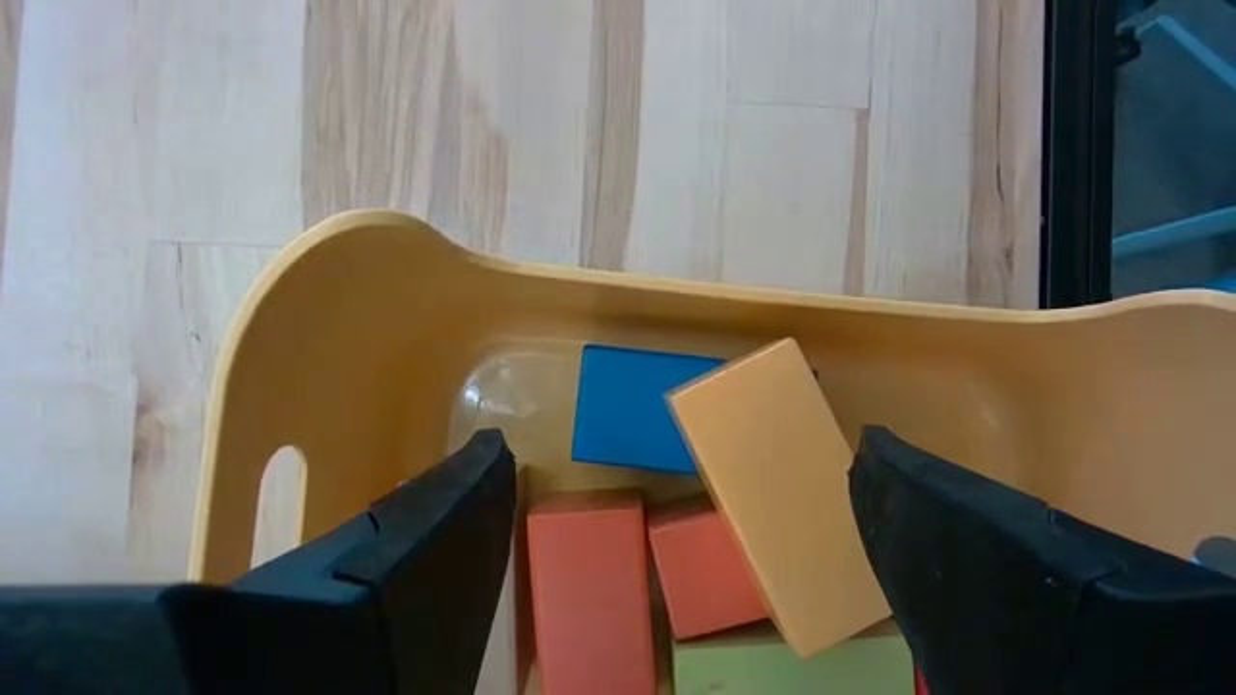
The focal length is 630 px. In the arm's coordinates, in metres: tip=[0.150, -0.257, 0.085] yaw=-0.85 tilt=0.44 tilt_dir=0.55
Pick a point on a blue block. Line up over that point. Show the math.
Blue block: at (634, 404)
Going straight down, the gripper lands at: (646, 445)
Error right in the picture ≈ -0.004 m
Error up in the picture ≈ 0.011 m
Picture right, in the arm's axes = (cos(yaw), sin(yaw)) = (cos(-0.85), sin(-0.85)) = (0.660, -0.751)
Picture up, in the arm's axes = (-sin(yaw), cos(yaw)) = (0.751, 0.660)
Move = error right · picture right + error up · picture up = -0.004 · (0.660, -0.751) + 0.011 · (0.751, 0.660) = (0.006, 0.010) m
New position = tip + move = (0.150, -0.257) + (0.006, 0.010) = (0.156, -0.247) m
Length of the move = √(0.006² + 0.010²) = 0.012 m
Lined up to begin with (within 0.02 m)? 0.012 < 0.02, so yes
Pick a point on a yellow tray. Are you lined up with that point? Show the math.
Yellow tray: at (348, 317)
Going straight down, the gripper lands at: (646, 445)
Error right in the picture ≈ -0.069 m
Error up in the picture ≈ 0.030 m
Picture right, in the arm's axes = (cos(yaw), sin(yaw)) = (cos(-0.85), sin(-0.85)) = (0.660, -0.751)
Picture up, in the arm's axes = (-sin(yaw), cos(yaw)) = (0.751, 0.660)
Move = error right · picture right + error up · picture up = -0.069 · (0.660, -0.751) + 0.030 · (0.751, 0.660) = (-0.023, 0.072) m
New position = tip + move = (0.150, -0.257) + (-0.023, 0.072) = (0.127, -0.185) m
Length of the move = √((-0.023)² + 0.072²) = 0.076 m
Lined up (within 0.02 m)? 0.076 ≥ 0.02, so no
